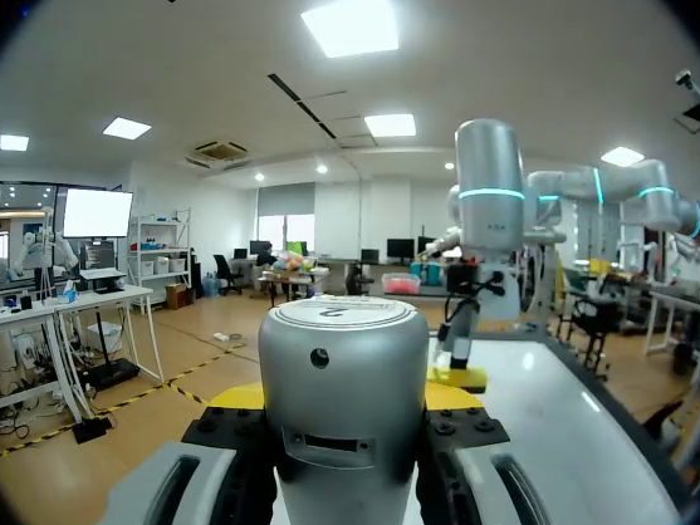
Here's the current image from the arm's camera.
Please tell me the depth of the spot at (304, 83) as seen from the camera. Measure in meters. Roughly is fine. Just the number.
2.1
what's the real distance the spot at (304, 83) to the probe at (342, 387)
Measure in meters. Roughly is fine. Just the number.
2.8
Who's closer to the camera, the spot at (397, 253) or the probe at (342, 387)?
probe at (342, 387)
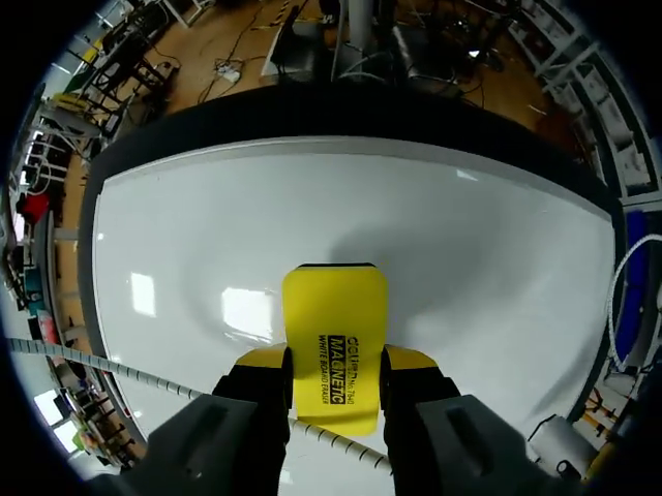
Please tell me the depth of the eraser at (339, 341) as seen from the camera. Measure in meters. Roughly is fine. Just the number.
0.1
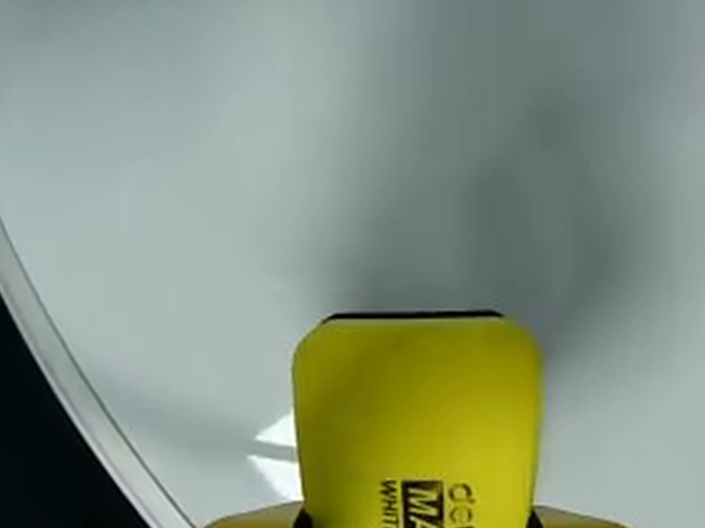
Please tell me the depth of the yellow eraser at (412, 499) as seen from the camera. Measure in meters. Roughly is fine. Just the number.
0.1
